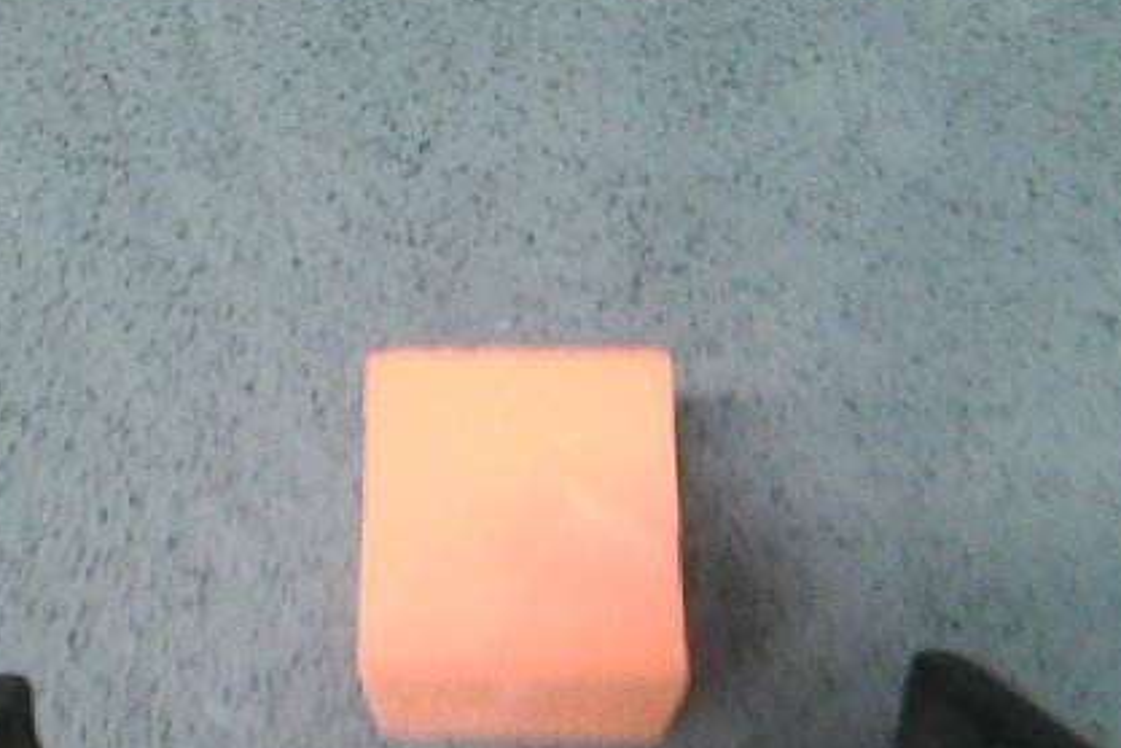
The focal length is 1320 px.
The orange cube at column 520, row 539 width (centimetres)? 6
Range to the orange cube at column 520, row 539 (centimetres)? 24
